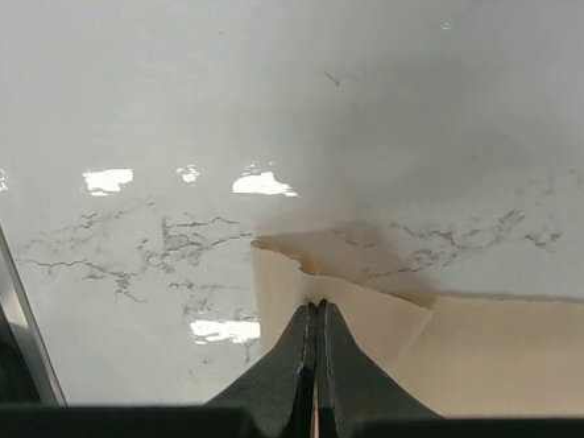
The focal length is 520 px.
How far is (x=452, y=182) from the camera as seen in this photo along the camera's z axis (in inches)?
6.54

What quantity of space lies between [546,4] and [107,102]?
0.130 metres

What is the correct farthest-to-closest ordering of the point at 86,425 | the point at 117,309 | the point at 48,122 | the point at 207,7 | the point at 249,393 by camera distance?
the point at 117,309 → the point at 48,122 → the point at 207,7 → the point at 249,393 → the point at 86,425

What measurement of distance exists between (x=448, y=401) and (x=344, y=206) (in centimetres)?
10.3

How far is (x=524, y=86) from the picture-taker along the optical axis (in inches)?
5.90

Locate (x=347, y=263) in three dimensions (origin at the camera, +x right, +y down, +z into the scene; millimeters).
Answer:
(20, 16, 184)

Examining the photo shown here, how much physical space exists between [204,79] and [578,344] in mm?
168

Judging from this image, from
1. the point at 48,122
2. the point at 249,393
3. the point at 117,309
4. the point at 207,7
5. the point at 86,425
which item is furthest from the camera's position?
the point at 117,309

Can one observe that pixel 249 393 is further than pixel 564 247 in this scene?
No

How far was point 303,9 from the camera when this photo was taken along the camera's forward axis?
0.146 meters

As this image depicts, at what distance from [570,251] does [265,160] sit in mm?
110

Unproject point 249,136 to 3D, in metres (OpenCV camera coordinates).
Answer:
(-0.013, -0.026, 0.165)

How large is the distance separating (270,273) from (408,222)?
5.2cm

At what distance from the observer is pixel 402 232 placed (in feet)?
0.579

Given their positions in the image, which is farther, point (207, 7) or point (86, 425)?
point (207, 7)

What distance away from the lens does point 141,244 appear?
0.617ft

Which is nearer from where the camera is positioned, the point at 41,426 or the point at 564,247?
the point at 41,426

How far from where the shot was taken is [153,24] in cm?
15.2

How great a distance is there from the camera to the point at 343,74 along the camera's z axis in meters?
0.153

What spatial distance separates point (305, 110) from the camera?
0.159m

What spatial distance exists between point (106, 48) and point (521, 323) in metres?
0.170

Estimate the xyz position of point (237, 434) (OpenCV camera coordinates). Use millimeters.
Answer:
(-4, 15, 35)

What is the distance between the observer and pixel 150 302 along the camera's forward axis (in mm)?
200
